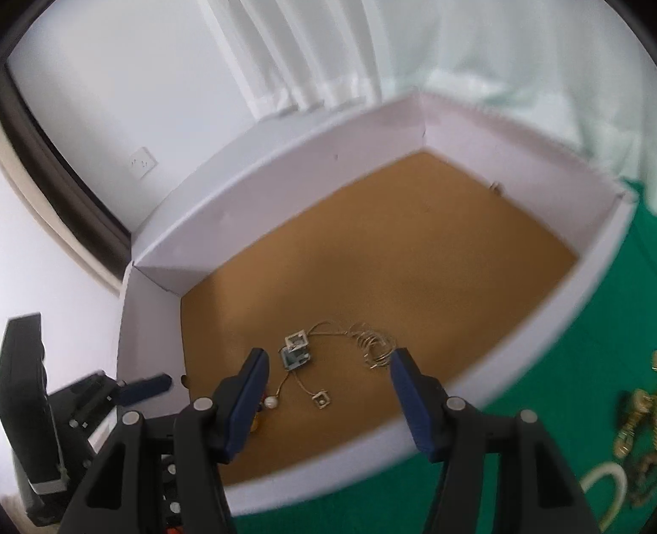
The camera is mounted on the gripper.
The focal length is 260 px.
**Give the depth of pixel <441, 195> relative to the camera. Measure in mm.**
277mm

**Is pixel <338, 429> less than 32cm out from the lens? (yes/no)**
yes

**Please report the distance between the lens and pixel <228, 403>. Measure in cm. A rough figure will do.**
7cm

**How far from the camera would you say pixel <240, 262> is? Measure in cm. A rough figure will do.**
33cm

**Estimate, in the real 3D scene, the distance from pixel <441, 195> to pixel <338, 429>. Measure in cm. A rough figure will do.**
27cm

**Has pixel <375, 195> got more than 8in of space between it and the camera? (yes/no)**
yes

